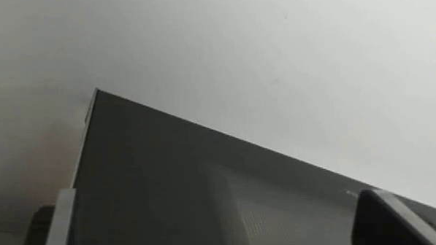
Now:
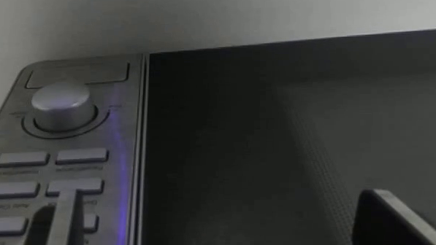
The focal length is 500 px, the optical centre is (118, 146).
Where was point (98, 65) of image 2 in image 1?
[18, 233]
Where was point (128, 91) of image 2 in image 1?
out of view
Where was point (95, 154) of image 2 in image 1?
out of view
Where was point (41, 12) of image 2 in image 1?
out of view
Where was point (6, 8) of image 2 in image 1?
out of view
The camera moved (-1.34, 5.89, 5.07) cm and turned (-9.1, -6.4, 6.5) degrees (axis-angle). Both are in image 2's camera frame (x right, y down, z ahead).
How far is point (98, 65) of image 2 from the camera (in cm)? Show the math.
Same point in image 1: (18, 233)
Lens distortion: small
With the camera's turn undone = (18, 233) rotated by (9.1, 6.4, -6.5) degrees = (82, 159)
Parallax in y = 159 - 65 = 94 px
Pixels from centre = 159 - 146 = 13 px
Depth = (focal length · move down - pixels from centre · move ahead) / parallax = (500 · 5.89 - 13 · 5.07) / 94 = (2945 - 65.91) / 94 = 2879.09 / 94 = 30.6 cm
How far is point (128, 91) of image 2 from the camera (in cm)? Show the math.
Same point in image 1: out of view, so can't triangulate
Estimated depth ≈ 27.2 cm
